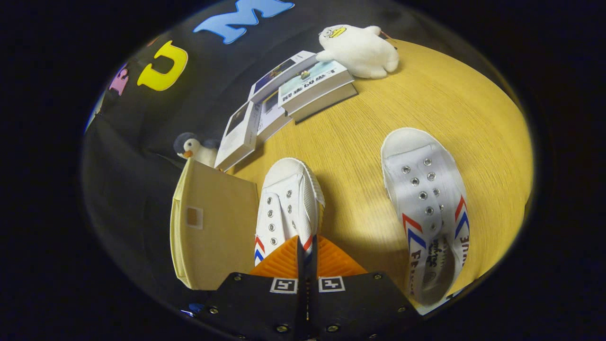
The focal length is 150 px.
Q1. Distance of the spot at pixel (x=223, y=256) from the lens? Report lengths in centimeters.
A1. 18

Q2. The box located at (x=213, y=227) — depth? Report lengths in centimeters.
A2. 20

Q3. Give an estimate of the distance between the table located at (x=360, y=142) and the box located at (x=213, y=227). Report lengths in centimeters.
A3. 28

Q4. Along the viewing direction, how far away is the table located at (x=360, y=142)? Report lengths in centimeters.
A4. 23

